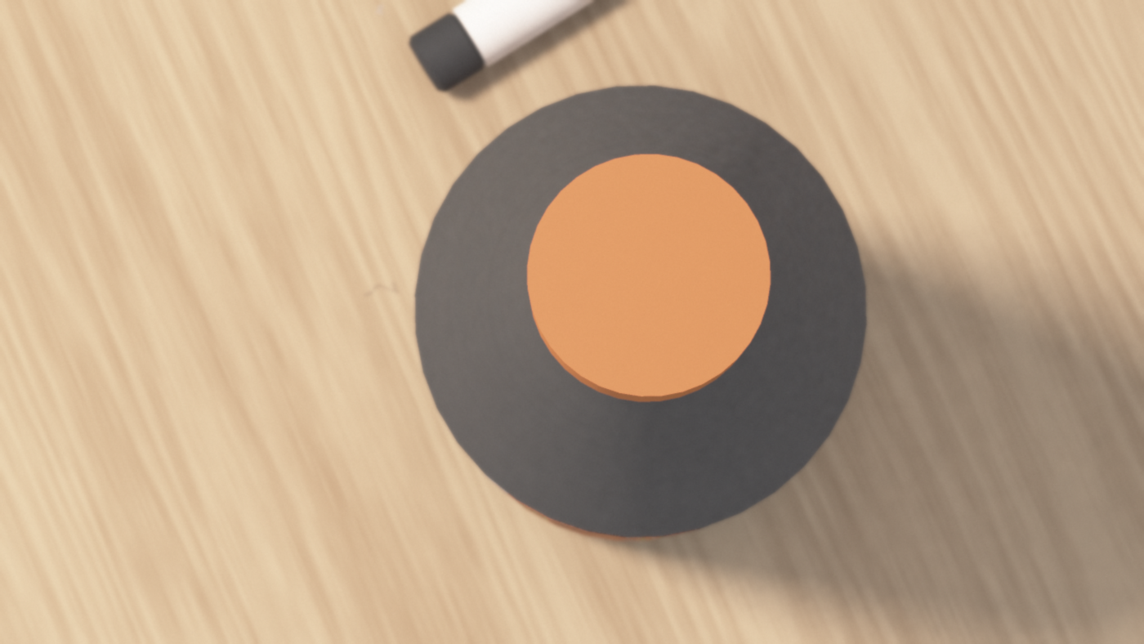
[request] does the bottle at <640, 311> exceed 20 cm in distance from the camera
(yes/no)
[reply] yes
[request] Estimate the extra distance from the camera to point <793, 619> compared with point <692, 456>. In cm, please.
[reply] Behind point <692, 456>, at a greater camera distance, sits point <793, 619>, by 13.2 cm.
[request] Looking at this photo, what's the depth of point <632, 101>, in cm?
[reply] Looking through the camera, point <632, 101> is about 41.8 cm away.
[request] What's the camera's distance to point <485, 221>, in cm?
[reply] The camera sees point <485, 221> at a depth of 40.8 cm.
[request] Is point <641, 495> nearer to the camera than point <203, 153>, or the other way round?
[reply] Comparing how far point <203, 153> and point <641, 495> are from the camera, the nearer is point <641, 495>.
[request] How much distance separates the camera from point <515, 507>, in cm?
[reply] In this image, the depth of point <515, 507> is roughly 53.6 cm.
